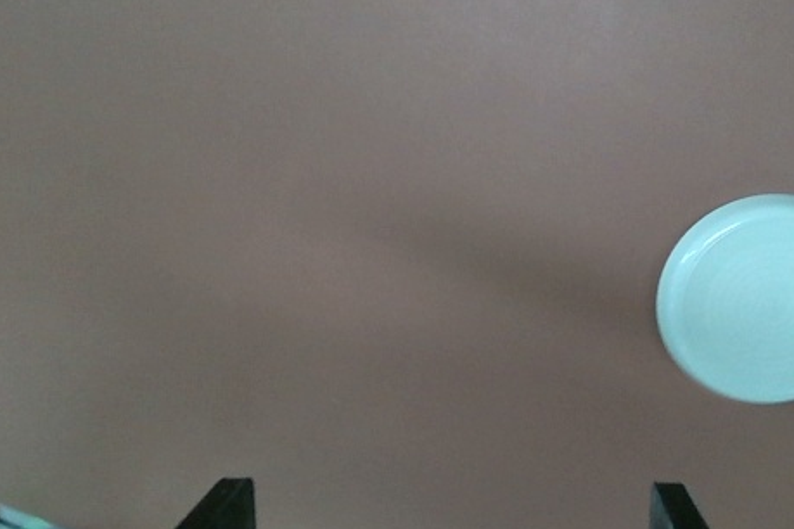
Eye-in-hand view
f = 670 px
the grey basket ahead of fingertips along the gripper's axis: no grey basket in view
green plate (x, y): [768, 294]
